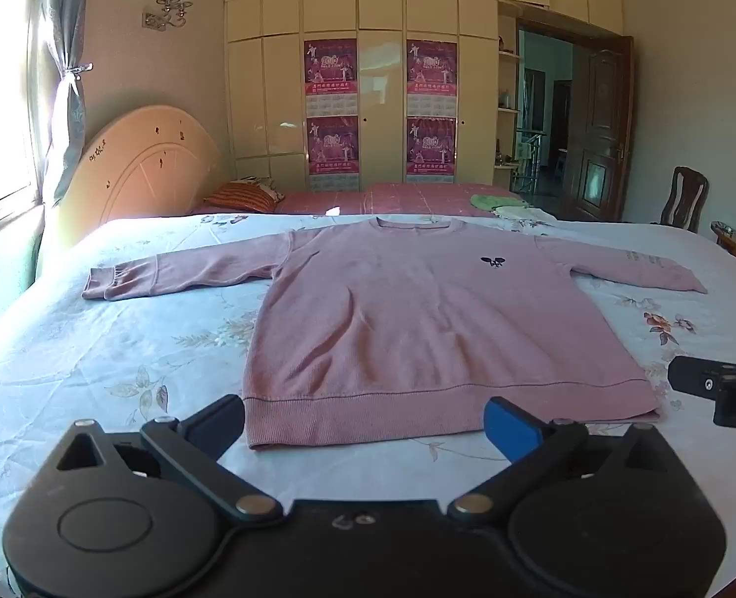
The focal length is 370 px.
Pick the nearer of point (473, 246) and point (105, 60).
point (473, 246)
Is point (317, 421) farther from the camera than point (362, 347), or is it the other way around?
point (362, 347)
Report the depth value at point (646, 113). (in inches) Digits only.
85.7
Identify whichever of point (331, 467) and point (341, 267) lies farther from the camera.
point (341, 267)
how far away is point (341, 267) from point (105, 60)
(in inches) Digits only.
56.9
